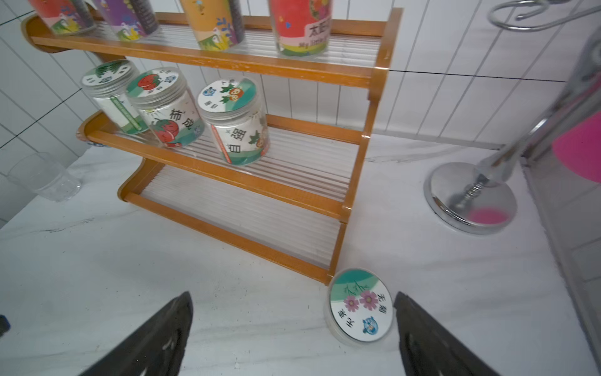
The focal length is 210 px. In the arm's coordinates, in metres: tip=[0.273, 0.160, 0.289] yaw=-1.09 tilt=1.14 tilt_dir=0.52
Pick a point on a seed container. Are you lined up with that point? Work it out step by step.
Seed container: at (360, 306)
Where the gripper would land if lowered straight down: (308, 350)
Offset right in the image ≈ 0.067 m
Offset up in the image ≈ 0.037 m
Image right, in the arm's axes = (cos(yaw), sin(yaw)) = (cos(-1.09), sin(-1.09)) = (0.462, -0.887)
Image up, in the arm's axes = (-sin(yaw), cos(yaw)) = (0.887, 0.462)
Move = offset right × image right + offset up × image up = 0.067 × (0.462, -0.887) + 0.037 × (0.887, 0.462) = (0.064, -0.042) m
Goal = tip + move = (0.273, 0.160) + (0.064, -0.042) = (0.337, 0.118) m
Length of the move = √(0.064² + (-0.042)²) = 0.077 m
Lined up (within 0.02 m)? 0.077 ≥ 0.02, so no
